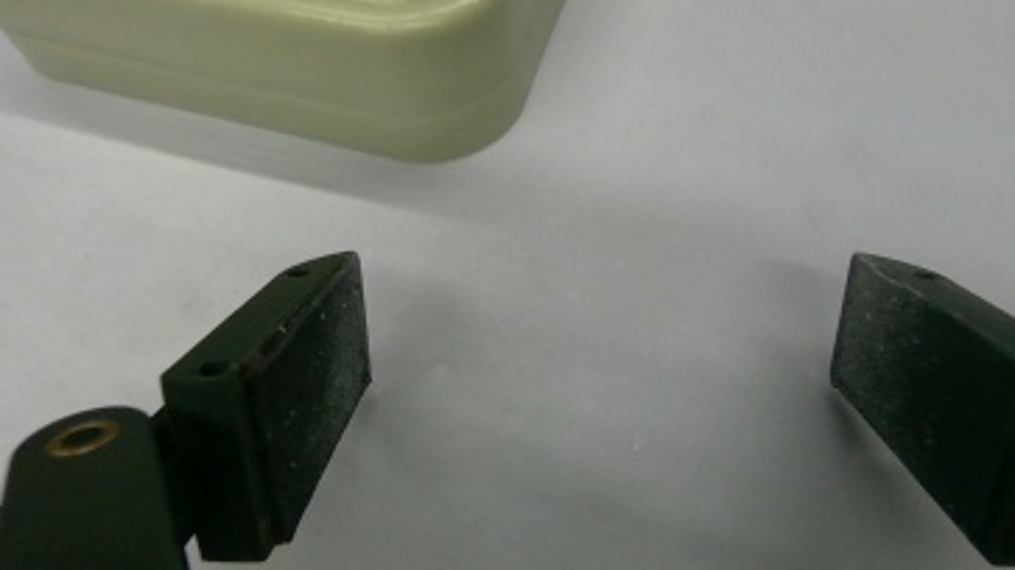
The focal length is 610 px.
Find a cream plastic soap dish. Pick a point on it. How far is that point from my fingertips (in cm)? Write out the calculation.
Where the fingertips would meet: pixel (597, 300), depth ≈ 11.2 cm
Cream plastic soap dish: pixel (356, 37), depth ≈ 10.3 cm
Ahead = object depth − fingertip depth = 10.3 − 11.2 = -0.9 cm
Right of the fingertips ≈ -4.2 cm
Down from the fingertips ≈ -4.5 cm
Straight-line distance = √(ahead² + right² + down²) = √((-0.9)² + (-4.2)² + (-4.5)²) = 6.2 cm
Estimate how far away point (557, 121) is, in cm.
13.2
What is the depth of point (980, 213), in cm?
12.0
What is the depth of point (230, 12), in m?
0.10
